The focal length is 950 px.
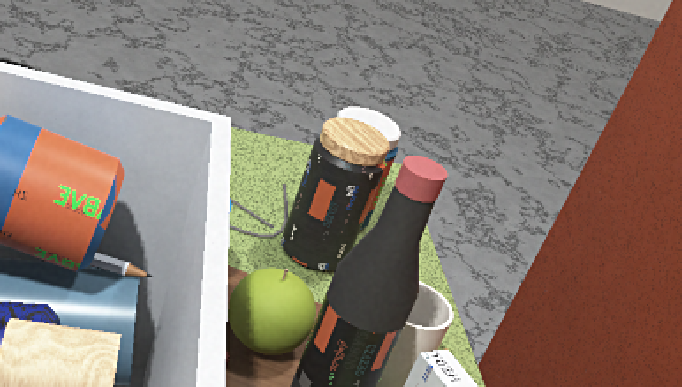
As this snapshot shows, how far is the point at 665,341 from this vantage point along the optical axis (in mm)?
980

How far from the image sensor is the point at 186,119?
607 mm

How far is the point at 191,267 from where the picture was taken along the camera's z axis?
53.1cm

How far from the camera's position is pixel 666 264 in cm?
100.7

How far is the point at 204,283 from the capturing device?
1.512 ft

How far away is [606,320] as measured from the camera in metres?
1.087

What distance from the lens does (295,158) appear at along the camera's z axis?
1.089 metres
